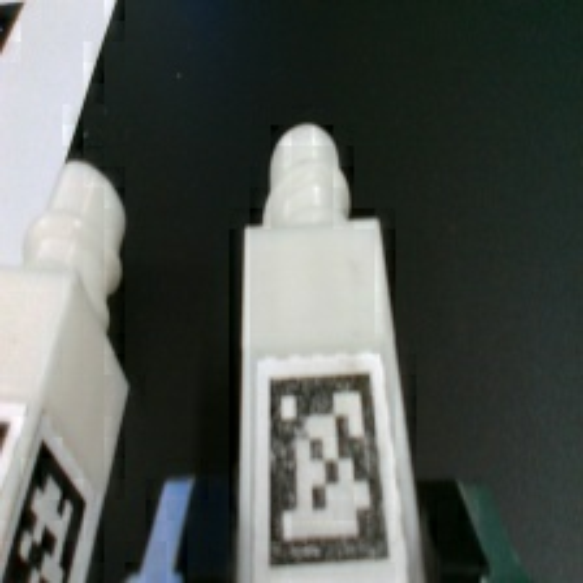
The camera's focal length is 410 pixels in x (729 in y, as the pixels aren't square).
**Question:** depth of the surface at <568, 79>
Answer in a sentence.
**Answer:** The distance from the camera to the surface at <568, 79> comes out to 14.8 centimeters.

**Question:** Between the surface at <212, 472> and the surface at <399, 131>, what's closest to the camera? Answer in a sentence.
**Answer:** In the comparison between the surface at <212, 472> and the surface at <399, 131>, the closer to the camera is the surface at <212, 472>.

**Question:** Say how far the surface at <399, 131> is from the surface at <212, 472>. Answer in a sentence.
**Answer:** The straight-line distance between the surface at <399, 131> and the surface at <212, 472> is 9.0 centimeters.

